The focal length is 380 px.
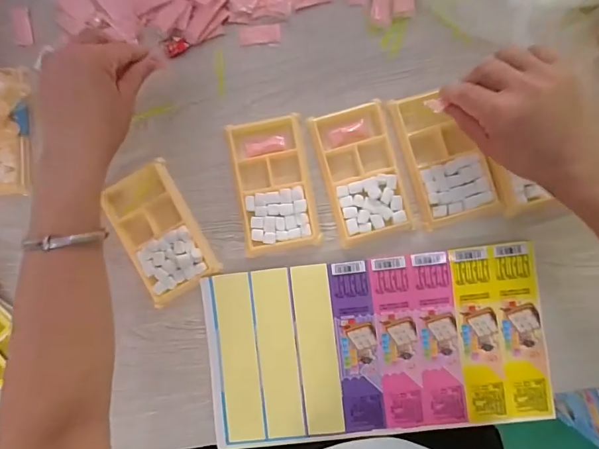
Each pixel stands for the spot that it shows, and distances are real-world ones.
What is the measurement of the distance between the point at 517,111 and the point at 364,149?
0.143 m

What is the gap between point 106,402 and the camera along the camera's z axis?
11.64 inches

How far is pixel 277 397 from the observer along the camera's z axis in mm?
379

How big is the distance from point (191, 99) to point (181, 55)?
0.048 meters

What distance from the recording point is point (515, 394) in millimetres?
370

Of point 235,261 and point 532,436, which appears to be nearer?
point 235,261

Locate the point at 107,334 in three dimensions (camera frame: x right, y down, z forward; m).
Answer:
(-0.154, 0.089, 0.302)

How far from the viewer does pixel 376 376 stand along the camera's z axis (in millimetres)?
376

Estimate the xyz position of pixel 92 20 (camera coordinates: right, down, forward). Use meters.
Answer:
(-0.222, -0.219, 0.404)

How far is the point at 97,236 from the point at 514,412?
1.370 ft

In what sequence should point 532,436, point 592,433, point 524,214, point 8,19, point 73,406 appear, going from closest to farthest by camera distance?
point 73,406 < point 524,214 < point 8,19 < point 592,433 < point 532,436

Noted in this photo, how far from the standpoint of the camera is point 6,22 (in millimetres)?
422

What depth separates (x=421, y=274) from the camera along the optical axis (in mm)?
374

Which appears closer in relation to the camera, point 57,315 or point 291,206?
point 57,315

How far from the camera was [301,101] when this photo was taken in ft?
1.302

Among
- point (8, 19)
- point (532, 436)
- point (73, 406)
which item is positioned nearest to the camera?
point (73, 406)

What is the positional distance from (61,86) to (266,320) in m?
0.272

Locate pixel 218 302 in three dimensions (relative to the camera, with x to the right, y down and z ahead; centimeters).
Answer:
(-8.3, 8.0, 38.6)

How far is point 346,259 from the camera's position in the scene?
38.4 centimetres

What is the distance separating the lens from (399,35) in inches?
15.48

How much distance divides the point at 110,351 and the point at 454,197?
1.114 feet

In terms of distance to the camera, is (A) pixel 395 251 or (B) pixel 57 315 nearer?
(B) pixel 57 315

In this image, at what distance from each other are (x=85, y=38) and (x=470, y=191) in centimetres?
37.2
